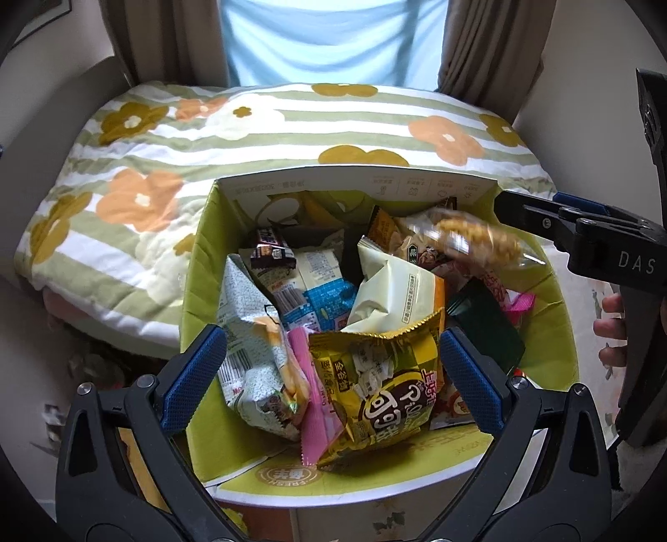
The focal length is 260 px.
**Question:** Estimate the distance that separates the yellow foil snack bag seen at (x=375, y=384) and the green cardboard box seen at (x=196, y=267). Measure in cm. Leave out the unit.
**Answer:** 14.4

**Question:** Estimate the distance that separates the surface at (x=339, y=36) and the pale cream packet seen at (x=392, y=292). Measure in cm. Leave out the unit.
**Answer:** 131.6

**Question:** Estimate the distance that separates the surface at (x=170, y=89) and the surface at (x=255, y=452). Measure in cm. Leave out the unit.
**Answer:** 129.4

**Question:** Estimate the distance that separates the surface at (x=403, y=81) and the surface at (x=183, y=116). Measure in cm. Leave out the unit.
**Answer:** 111.4

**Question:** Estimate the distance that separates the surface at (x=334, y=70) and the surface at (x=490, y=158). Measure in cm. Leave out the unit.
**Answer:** 88.5

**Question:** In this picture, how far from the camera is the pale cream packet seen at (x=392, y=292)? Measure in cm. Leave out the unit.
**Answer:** 17.7

